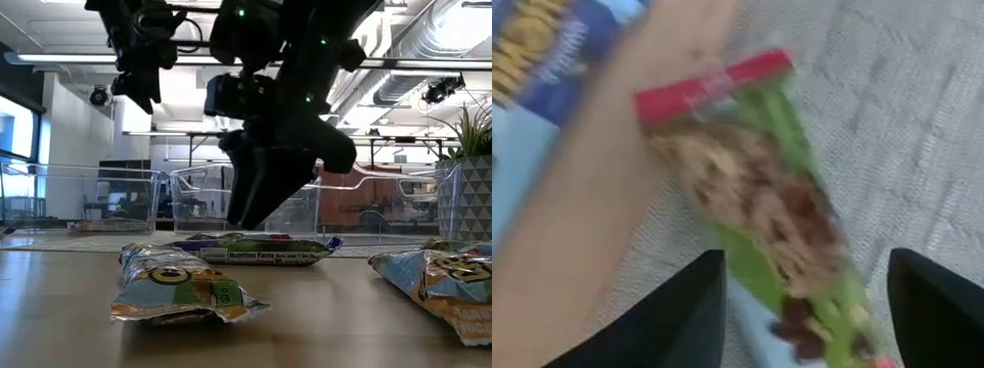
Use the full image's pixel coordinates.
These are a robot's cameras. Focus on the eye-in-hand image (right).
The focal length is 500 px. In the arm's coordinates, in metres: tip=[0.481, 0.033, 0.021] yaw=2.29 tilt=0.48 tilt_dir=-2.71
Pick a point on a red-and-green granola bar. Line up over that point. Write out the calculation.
Red-and-green granola bar: pixel (775, 244)
Spot straight below the gripper: (799, 266)
Offset right in the image ≈ -0.005 m
Offset up in the image ≈ 0.006 m
Image right, in the arm's axes = (cos(yaw), sin(yaw)) = (cos(2.29), sin(2.29)) = (-0.659, 0.752)
Image up, in the arm's axes = (-sin(yaw), cos(yaw)) = (-0.752, -0.659)
Move = offset right × image right + offset up × image up = -0.005 × (-0.659, 0.752) + 0.006 × (-0.752, -0.659) = (-0.001, -0.008) m
Target = tip + move = (0.481, 0.033) + (-0.001, -0.008) = (0.480, 0.025) m
Length of the move = √((-0.001)² + (-0.008)²) = 0.008 m
Lined up to begin with (within 0.02 m)? 0.008 < 0.02, so yes
